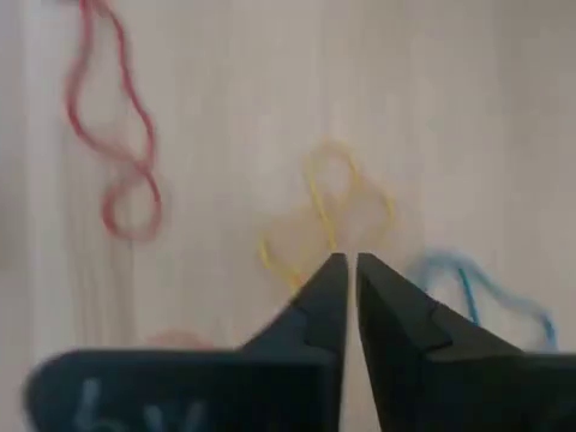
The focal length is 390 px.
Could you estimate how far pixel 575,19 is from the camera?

7.7 in.

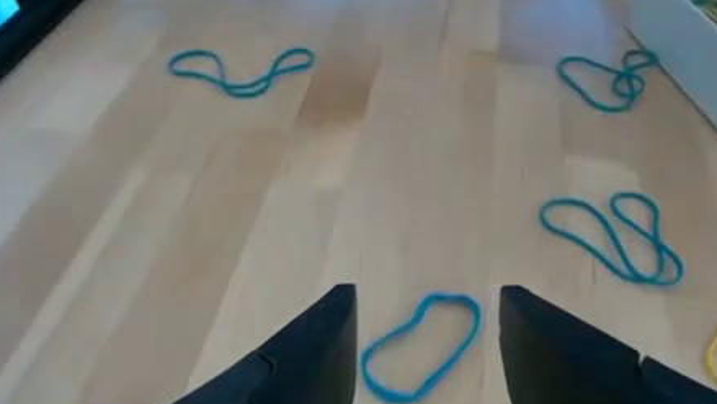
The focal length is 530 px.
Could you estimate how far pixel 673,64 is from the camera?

15.9 in.

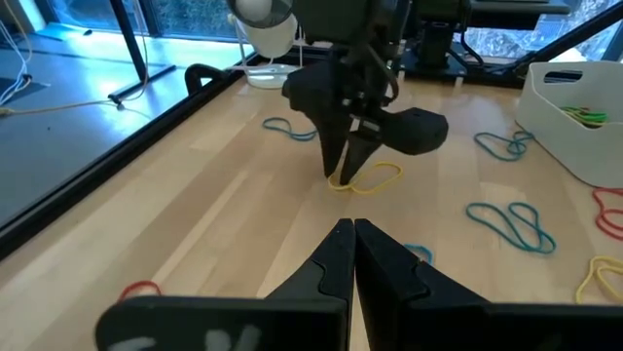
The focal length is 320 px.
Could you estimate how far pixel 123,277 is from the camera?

10.7 in.

